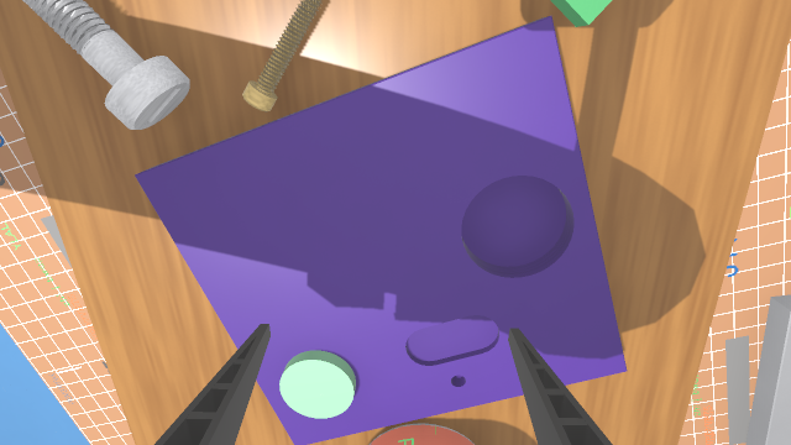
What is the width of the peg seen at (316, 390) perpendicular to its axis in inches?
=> 1.5
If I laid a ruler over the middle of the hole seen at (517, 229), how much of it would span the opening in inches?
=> 1.9
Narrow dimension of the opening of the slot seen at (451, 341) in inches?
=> 0.9
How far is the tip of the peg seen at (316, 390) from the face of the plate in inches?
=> 0.3
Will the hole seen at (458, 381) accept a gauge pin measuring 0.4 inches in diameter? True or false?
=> False
